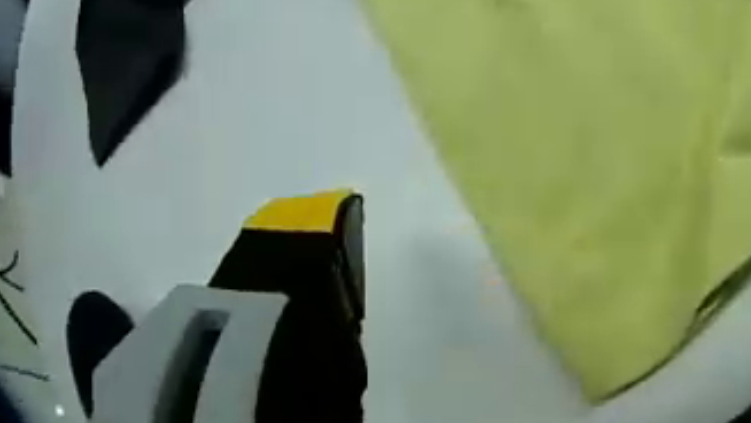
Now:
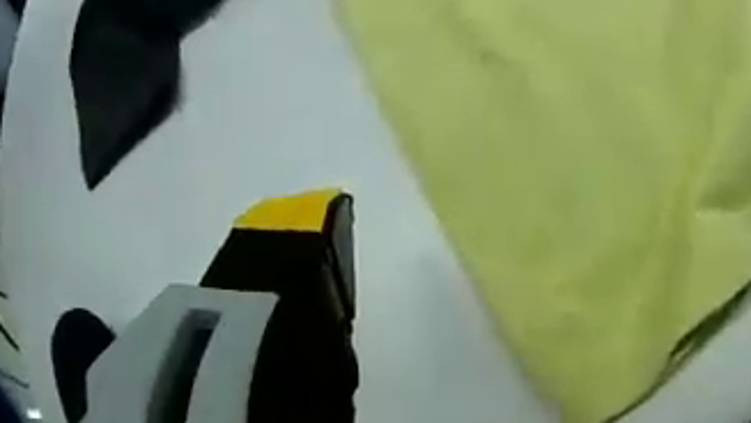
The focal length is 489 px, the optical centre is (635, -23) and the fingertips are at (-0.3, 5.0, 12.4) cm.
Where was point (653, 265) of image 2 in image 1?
[678, 212]
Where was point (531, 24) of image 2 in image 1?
out of view
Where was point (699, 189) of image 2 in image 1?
[722, 132]
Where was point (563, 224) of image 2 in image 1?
[580, 172]
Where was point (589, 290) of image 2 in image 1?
[608, 242]
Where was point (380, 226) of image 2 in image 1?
[390, 186]
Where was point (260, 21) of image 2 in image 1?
out of view
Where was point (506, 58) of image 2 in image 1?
[520, 0]
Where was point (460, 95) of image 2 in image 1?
[470, 39]
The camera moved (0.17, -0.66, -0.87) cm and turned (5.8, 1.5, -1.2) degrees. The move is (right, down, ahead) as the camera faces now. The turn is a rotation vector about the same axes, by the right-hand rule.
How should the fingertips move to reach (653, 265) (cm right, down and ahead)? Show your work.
Same point in image 1: (678, 212)
Lens distortion: too large to triangulate
Depth ≈ 13.8 cm
Right of the camera ≈ 0.6 cm
Down from the camera ≈ 9.3 cm
Offset = (right, down, depth) - fingertips = (0.6, 9.3, 13.8) - (-0.3, 5.0, 12.4) = (0.9, 4.3, 1.4) cm
Is that point where the fingertips would close? no
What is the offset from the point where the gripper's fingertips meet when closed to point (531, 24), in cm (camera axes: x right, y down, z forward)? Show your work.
Same point in image 1: out of view, so can't triangulate
Depth ≈ 20.1 cm
Right of the camera = (x - centre x) · depth / focal length = (531 - 635) · 20.1 / 489 = -4.3 cm
Down from the camera = (y - centre y) · depth / focal length = (24 - (-23)) · 20.1 / 489 = 1.9 cm
Offset = (right, down, depth) - fingertips = (-4.3, 1.9, 20.1) - (-0.3, 5.0, 12.4) = (-4.0, -3.1, 7.7) cm
Is that point where the fingertips would close? no
